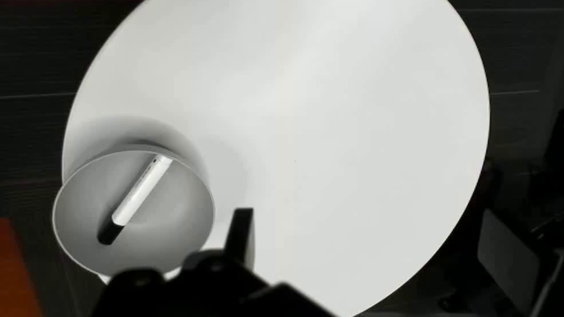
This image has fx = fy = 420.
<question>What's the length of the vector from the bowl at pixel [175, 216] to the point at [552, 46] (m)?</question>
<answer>It's about 1.483 metres.</answer>
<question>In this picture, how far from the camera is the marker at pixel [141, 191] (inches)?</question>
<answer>Depth: 19.3 inches.</answer>
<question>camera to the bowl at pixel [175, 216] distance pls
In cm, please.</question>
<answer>Roughly 54.1 centimetres.</answer>
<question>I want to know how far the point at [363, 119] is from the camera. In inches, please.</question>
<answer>Somewhere near 22.5 inches.</answer>
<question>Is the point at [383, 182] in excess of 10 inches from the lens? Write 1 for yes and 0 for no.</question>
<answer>1</answer>
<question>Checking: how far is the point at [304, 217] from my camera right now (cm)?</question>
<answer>62.2 centimetres or so.</answer>
